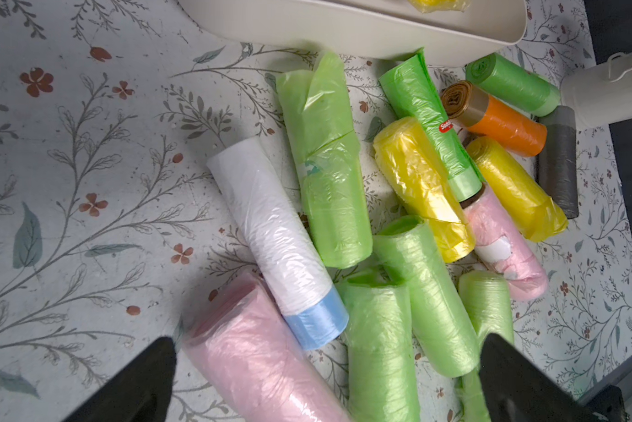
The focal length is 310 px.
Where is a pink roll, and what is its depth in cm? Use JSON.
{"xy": [241, 347], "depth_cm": 18.8}
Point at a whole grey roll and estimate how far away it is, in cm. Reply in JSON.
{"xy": [556, 160], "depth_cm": 41.5}
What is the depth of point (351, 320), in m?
0.240
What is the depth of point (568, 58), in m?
0.543
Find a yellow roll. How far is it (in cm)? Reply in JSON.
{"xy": [406, 158], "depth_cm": 27.6}
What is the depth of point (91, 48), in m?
0.210
